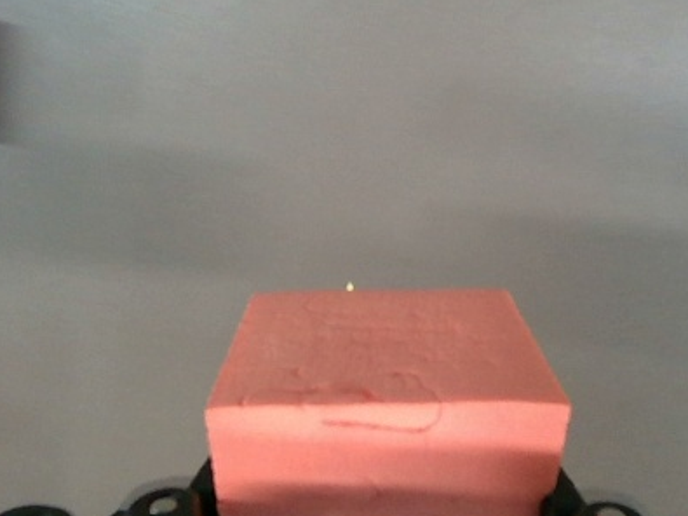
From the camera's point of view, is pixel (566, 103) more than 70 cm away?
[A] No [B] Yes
A
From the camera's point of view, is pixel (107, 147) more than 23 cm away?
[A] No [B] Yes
B
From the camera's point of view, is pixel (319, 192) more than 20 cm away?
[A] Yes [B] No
A
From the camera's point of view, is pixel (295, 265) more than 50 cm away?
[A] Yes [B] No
B
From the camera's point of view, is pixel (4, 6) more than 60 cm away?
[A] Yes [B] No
B
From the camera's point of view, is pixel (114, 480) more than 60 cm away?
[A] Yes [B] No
B
